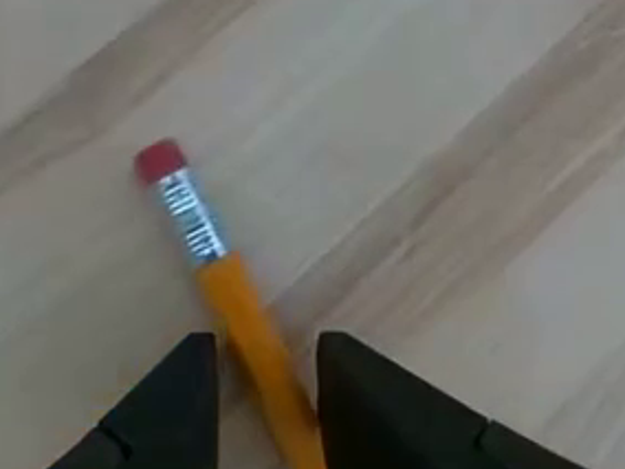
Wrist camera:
[INFO] distance the orange pencil near (x=236, y=324) to the surface at (x=278, y=315): 9 millimetres.
[INFO] distance the surface at (x=485, y=348) to the surface at (x=130, y=216): 62 millimetres.
[INFO] distance the surface at (x=621, y=153) to the surface at (x=412, y=461): 83 millimetres.
[INFO] distance the surface at (x=221, y=313) to the surface at (x=40, y=276): 27 millimetres.
[INFO] camera depth of the orange pencil near (x=236, y=324): 106 millimetres.
[INFO] more distant: the surface at (x=40, y=276) or the surface at (x=412, y=461): The surface at (x=40, y=276).
[INFO] sensor-to-surface at (x=485, y=348) distance: 124 millimetres.
[INFO] camera range to the surface at (x=621, y=153): 133 millimetres.
